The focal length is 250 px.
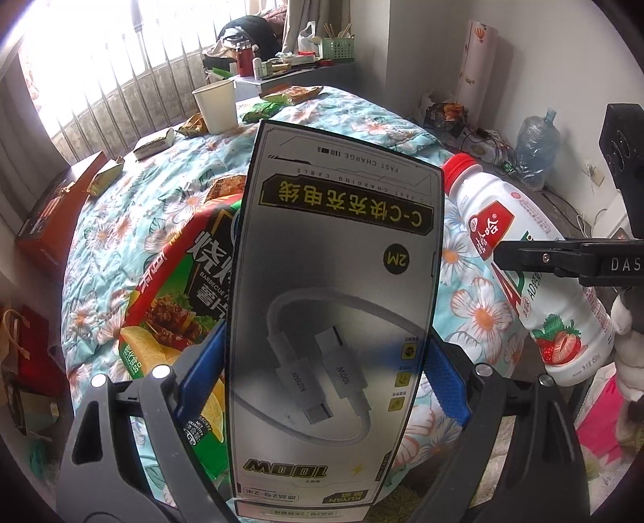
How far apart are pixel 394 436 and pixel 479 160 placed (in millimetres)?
1483

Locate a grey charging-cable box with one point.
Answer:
[334,306]

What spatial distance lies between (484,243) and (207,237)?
0.20 metres

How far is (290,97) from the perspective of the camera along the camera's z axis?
1.277ft

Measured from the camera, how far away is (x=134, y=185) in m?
0.28

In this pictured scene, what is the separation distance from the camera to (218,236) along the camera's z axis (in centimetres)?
17.1

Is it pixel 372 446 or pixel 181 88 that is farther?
pixel 181 88

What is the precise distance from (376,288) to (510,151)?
1.57 m

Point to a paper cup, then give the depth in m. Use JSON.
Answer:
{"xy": [217, 105], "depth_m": 0.306}

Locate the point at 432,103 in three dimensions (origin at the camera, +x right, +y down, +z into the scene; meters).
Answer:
(0.669, -0.935, 1.199)

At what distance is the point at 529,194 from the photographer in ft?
3.21

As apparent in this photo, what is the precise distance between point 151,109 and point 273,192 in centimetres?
231.6

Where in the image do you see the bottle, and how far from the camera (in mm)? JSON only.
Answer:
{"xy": [535, 282], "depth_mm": 110}

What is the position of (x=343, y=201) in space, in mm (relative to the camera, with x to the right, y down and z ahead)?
(7, -20, 88)

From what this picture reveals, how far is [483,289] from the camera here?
184mm

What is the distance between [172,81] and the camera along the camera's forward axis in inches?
54.33

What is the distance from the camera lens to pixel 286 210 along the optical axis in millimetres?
84

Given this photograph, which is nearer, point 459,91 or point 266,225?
point 266,225

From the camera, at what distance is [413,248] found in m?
0.09

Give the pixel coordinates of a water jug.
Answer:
(537, 149)

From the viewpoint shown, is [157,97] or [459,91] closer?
[459,91]

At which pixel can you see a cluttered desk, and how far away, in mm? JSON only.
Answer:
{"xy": [290, 64], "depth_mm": 903}
